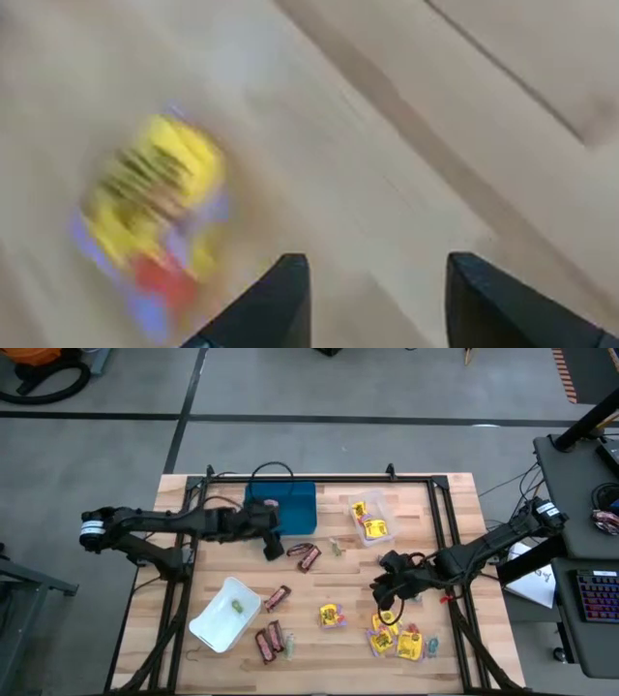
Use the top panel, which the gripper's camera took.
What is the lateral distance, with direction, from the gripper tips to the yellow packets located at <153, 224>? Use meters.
Left: 0.083 m.
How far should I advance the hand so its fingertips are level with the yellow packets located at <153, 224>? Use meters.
0.134 m.
